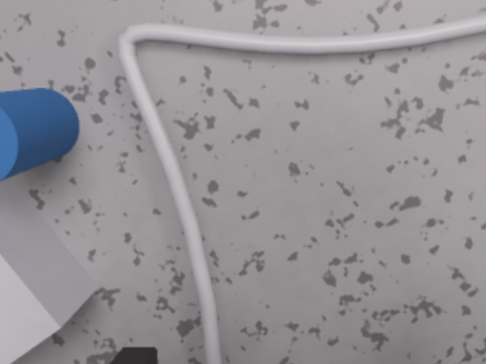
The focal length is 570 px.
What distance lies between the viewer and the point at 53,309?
15.5 cm

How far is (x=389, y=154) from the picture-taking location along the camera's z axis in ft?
0.53

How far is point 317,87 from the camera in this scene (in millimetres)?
159

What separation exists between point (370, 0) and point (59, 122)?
3.59 inches

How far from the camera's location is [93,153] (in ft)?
0.56

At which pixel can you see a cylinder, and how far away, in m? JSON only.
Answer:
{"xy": [0, 134], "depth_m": 0.134}

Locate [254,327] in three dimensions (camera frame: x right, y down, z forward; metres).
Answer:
(0.003, 0.045, 0.177)

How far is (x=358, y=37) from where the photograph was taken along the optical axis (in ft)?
0.49

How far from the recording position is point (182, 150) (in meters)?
0.17

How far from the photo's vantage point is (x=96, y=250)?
0.18 metres

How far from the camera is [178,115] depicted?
0.543ft

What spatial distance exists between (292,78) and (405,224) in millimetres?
54

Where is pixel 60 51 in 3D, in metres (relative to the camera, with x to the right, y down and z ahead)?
(-0.052, -0.038, 0.165)
